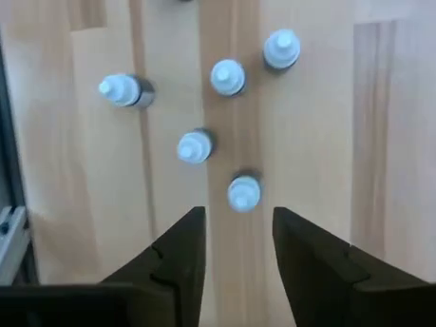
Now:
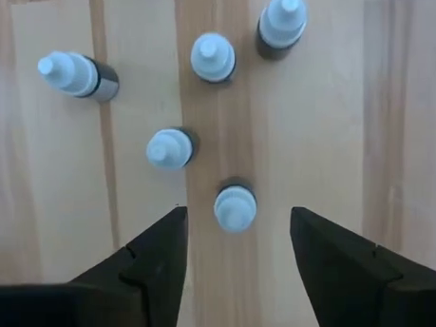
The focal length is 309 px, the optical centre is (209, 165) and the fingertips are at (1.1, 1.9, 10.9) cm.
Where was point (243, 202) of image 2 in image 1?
[250, 189]
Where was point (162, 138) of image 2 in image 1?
[189, 139]
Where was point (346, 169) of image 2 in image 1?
[337, 164]
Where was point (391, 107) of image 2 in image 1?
[376, 114]
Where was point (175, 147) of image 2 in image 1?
[198, 147]
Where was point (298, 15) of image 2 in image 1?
[293, 46]
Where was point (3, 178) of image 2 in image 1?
[65, 166]
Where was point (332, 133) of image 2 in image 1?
[326, 134]
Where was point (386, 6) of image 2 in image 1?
[373, 28]
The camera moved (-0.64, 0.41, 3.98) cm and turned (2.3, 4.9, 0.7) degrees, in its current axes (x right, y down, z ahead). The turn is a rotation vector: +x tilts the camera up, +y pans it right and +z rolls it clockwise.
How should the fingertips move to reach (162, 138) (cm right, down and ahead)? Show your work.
Same point in image 1: (189, 139)
Lens distortion: small
Corrected for the turn = (189, 139) rotated by (-2.3, -4.9, -0.7) degrees = (162, 152)
Parallax in y = 152 - 138 = 14 px
Pixels from centre = 152 - 165 = -13 px
Depth = (focal length × move down - pixels from centre × move ahead) / parallax = (309 × 0.41 - (-13) × 3.98) / 14 = (126.69 - (-51.74)) / 14 = 178.43 / 14 = 12.7 cm
Right of the camera = (x - centre x) × depth / focal length = (162 - 209) × 12.7 / 309 = -1.9 cm
Down from the camera = (y - centre y) × depth / focal length = (138 - 165) × 12.7 / 309 = -1.1 cm
From the fingertips = (right, down, depth) - fingertips = (-1.9, -1.1, 12.7) - (1.1, 1.9, 10.9) = (-3.0, -3.0, 1.8) cm
Between the fingers? no
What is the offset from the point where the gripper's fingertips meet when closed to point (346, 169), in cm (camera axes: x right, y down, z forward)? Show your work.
Same point in image 1: (337, 164)
Lens distortion: small
Corrected for the turn = (337, 164) rotated by (-2.3, -4.9, -0.7) degrees = (307, 175)
Parallax in x = 307 - 346 = -39 px
Pixels from centre = 307 - 209 = 98 px
Depth = (focal length × move right - pixels from centre × move ahead) / parallax = (309 × (-0.64) - 98 × 3.98) / (-39) = (-197.76 - 390.04) / (-39) = -587.8 / (-39) = 15.1 cm
Right of the camera = (x - centre x) × depth / focal length = (346 - 209) × 15.1 / 309 = 6.7 cm
Down from the camera = (y - centre y) × depth / focal length = (169 - 165) × 15.1 / 309 = 0.2 cm
From the fingertips = (right, down, depth) - fingertips = (6.7, 0.2, 15.1) - (1.1, 1.9, 10.9) = (5.6, -1.7, 4.2) cm
Between the fingers? no
